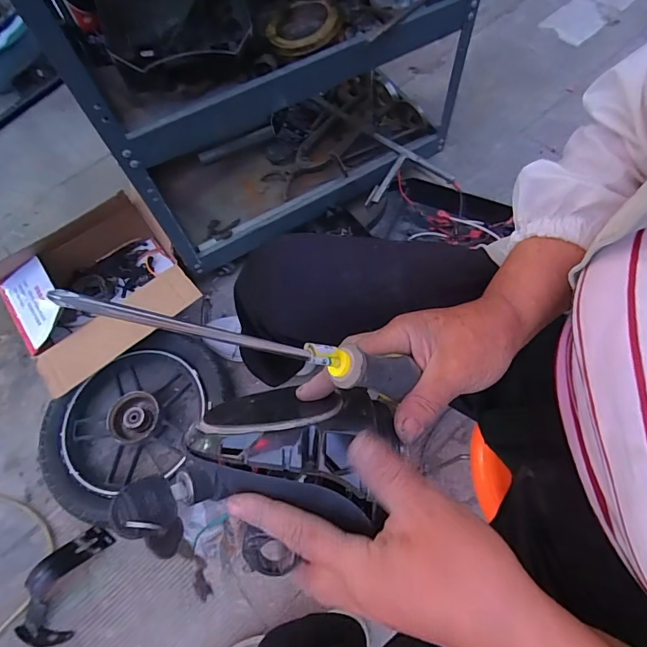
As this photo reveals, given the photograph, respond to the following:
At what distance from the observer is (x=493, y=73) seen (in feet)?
4.06

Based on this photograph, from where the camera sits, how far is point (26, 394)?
0.94 meters

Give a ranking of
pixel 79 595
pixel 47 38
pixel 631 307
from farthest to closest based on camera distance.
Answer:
pixel 79 595
pixel 47 38
pixel 631 307

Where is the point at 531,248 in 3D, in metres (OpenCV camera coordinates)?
(0.161, -0.058, 0.321)

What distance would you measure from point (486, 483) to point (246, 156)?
91.1 cm

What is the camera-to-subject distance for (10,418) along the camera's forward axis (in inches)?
36.33

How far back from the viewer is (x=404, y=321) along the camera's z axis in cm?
30.2

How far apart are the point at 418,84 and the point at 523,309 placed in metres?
1.22

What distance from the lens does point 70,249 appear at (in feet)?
3.08

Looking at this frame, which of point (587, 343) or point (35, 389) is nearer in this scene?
point (587, 343)

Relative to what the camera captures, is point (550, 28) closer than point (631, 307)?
No

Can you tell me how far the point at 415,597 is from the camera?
8.54 inches

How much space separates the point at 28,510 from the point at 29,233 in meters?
0.72

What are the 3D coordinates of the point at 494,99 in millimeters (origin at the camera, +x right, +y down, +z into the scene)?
(496, -650, 1187)

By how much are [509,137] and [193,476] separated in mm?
1191

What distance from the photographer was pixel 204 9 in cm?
78.0

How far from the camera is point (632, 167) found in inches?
11.23

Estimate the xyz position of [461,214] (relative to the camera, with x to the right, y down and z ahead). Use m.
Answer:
(0.334, -0.264, 1.002)

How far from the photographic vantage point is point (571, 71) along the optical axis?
1.25 m

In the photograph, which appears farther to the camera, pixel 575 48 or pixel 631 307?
pixel 575 48

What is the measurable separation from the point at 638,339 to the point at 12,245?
132.5 cm

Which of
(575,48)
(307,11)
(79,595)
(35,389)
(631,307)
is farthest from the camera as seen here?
(575,48)

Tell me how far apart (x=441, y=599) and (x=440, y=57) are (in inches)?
57.75
